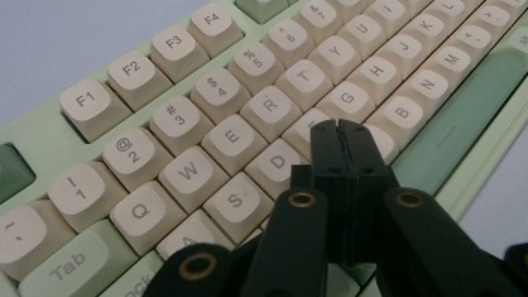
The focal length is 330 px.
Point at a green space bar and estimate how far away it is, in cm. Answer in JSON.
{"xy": [428, 161], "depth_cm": 11.7}
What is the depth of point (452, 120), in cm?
12.5
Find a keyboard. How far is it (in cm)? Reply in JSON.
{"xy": [410, 42], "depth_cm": 14.4}
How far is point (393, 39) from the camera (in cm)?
14.5
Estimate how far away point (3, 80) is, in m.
0.168
